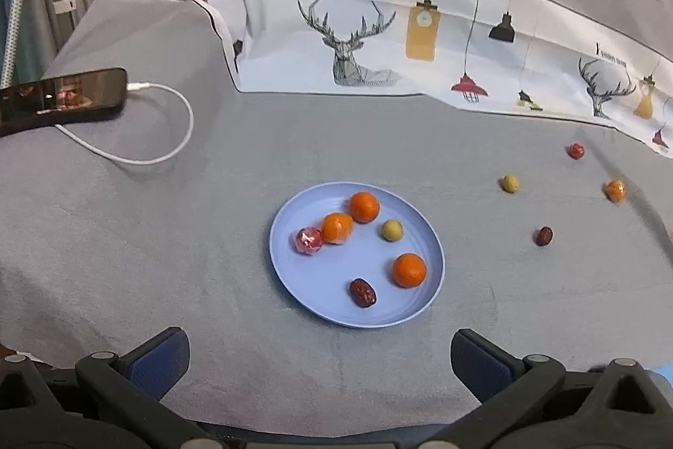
Would the orange fruit at pixel (408, 270) go between two walls 9 cm apart?
Answer:
yes
Measure the red fruit at pixel (308, 238) to the dark red date at pixel (363, 292), straight line. In cm, please. No need to be exact.
Answer:
8
how far the orange fruit at pixel (408, 270) from the grey cloth at pixel (79, 255)
In cm, please. No need to be exact.
Answer:
32
The red fruit at pixel (308, 238) or the grey cloth at pixel (79, 255): which one is nearer the camera?
Answer:
grey cloth
